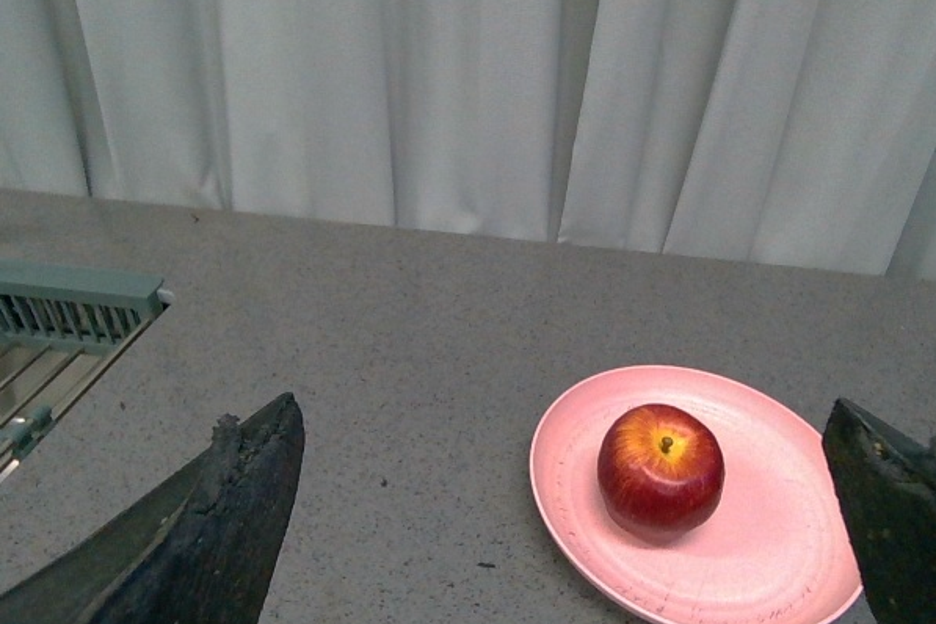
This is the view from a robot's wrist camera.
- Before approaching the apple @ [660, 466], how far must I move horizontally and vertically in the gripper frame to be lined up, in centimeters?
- 8.7cm right; 20.7cm down.
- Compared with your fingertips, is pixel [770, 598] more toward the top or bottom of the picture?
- Bottom.
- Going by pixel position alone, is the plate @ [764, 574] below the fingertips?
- Yes.
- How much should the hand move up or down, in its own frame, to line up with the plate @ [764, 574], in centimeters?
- 27.6cm down.
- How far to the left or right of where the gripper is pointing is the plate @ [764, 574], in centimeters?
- 15.6cm right.
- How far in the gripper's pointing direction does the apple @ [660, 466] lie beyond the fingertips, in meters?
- Approx. 0.198m.
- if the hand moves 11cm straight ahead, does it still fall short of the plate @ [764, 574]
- Yes.
